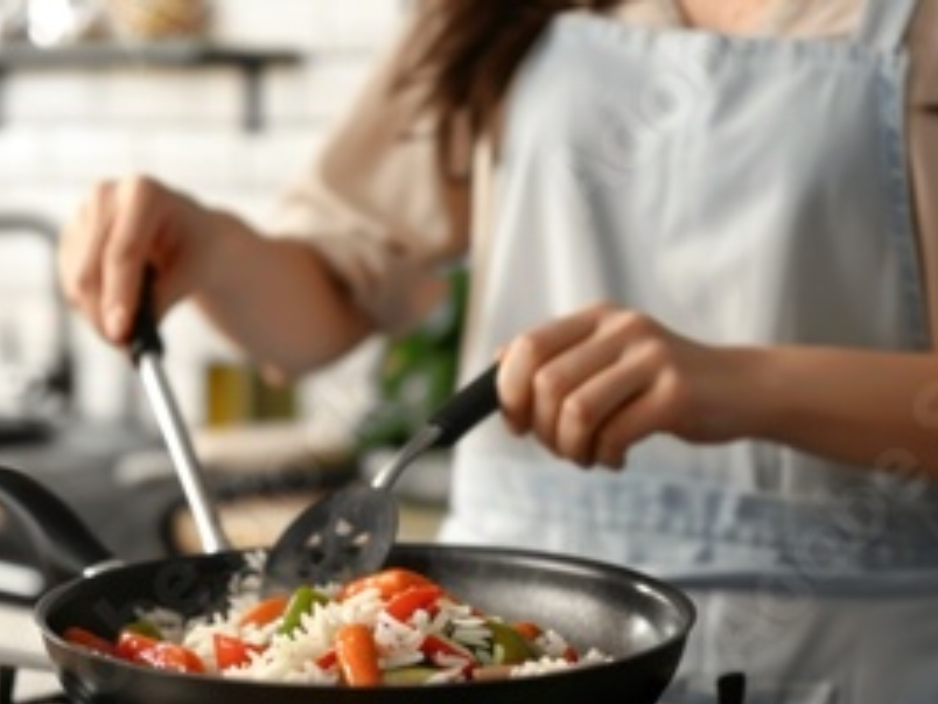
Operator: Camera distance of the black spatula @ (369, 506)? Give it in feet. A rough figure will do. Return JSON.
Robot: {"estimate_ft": 5}
